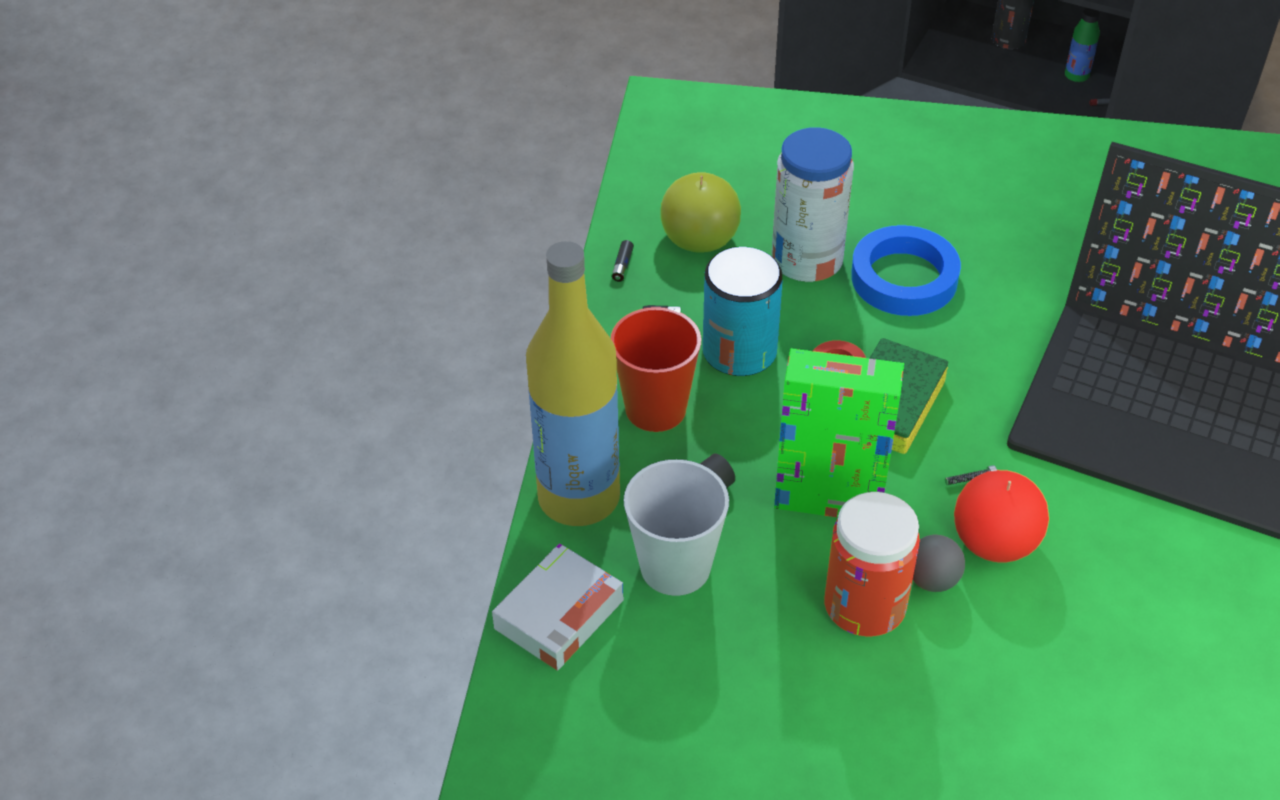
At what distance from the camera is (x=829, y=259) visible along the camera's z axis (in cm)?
169.2

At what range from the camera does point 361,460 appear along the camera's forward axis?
8.309 feet

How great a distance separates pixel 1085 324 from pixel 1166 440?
0.159 m

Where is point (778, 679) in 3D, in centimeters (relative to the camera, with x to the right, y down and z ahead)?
(11.7, 23.5, 139.5)

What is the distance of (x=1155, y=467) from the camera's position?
5.021ft

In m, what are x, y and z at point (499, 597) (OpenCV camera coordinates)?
(-0.123, 0.173, 1.454)

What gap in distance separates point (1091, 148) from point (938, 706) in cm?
76.4

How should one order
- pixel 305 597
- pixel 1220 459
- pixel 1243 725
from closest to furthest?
pixel 1243 725
pixel 1220 459
pixel 305 597

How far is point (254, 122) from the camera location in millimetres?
3084

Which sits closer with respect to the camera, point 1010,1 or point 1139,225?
point 1139,225

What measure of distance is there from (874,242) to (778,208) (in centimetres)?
12.1

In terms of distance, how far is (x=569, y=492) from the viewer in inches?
57.88

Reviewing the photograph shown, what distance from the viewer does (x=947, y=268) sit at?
169.3 cm

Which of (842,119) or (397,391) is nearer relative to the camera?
(842,119)

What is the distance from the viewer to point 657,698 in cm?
138.4

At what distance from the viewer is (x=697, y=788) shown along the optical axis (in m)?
1.328

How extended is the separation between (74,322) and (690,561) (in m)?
1.672
